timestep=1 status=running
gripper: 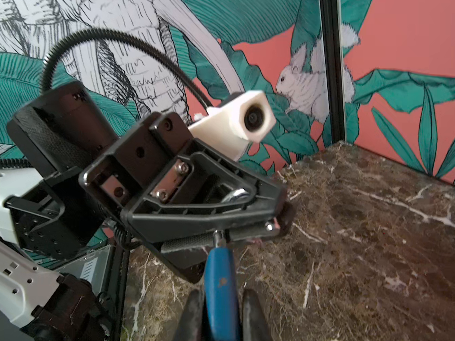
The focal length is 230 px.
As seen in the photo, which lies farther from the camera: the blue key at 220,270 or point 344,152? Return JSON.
{"estimate": "point 344,152"}
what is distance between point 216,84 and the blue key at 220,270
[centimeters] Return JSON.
{"estimate_cm": 57}
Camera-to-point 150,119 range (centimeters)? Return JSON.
{"estimate_cm": 15}
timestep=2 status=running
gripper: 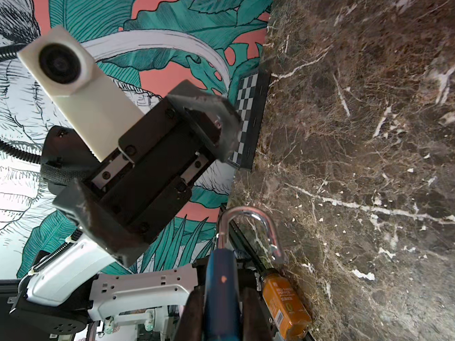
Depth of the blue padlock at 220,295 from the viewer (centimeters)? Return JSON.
{"estimate_cm": 8}
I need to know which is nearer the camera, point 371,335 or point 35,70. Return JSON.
{"estimate": "point 35,70"}
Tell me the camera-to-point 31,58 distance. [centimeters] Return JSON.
{"estimate_cm": 13}
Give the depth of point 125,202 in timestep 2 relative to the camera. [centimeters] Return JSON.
{"estimate_cm": 17}
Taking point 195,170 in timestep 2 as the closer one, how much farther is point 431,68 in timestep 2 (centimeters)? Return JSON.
{"estimate_cm": 7}
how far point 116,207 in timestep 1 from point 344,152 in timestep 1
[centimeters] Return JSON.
{"estimate_cm": 69}
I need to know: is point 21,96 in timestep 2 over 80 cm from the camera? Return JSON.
{"estimate": false}
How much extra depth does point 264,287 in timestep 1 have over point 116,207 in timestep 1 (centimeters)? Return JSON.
{"estimate_cm": 28}
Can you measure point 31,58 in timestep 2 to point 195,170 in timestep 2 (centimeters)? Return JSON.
{"estimate_cm": 13}
